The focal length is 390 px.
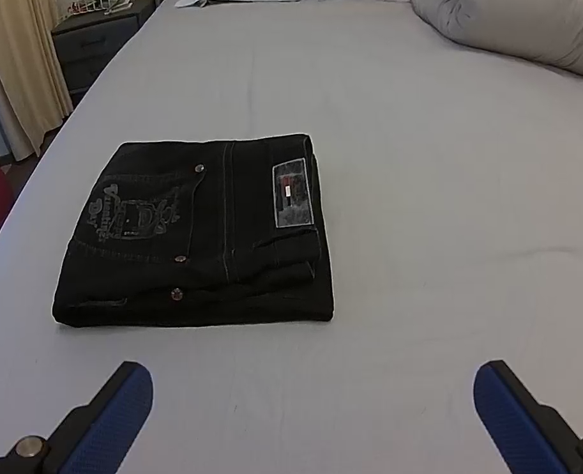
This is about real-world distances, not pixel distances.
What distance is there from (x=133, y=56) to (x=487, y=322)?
2.977 ft

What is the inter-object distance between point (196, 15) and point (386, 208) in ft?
3.132

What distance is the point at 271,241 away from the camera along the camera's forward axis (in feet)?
1.202

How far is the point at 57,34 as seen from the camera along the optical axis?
1303 millimetres

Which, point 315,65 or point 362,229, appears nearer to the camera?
point 362,229

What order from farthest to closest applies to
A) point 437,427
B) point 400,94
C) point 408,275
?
1. point 400,94
2. point 408,275
3. point 437,427

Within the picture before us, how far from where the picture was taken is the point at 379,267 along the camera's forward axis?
0.378 m

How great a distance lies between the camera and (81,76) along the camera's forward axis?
57.93 inches

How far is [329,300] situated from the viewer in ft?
1.113

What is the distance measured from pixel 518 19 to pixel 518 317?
2.538 ft

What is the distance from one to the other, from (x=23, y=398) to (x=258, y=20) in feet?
3.310

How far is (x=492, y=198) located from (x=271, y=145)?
0.283 m

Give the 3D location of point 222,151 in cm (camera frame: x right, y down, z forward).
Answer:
(-8.2, -10.2, 45.0)

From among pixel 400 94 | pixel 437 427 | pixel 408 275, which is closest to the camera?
pixel 437 427

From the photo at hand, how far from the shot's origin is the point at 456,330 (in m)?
0.326

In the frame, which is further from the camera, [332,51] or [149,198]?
[332,51]

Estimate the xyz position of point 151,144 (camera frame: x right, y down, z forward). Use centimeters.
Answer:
(-18.0, -11.9, 46.7)

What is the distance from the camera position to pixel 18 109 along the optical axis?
1.229 metres

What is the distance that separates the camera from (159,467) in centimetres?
24.8

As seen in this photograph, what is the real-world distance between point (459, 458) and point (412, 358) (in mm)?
97

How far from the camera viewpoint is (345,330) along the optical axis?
0.332 metres

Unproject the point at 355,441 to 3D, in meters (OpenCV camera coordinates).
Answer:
(0.048, 0.155, 0.264)

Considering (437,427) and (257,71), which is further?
(257,71)
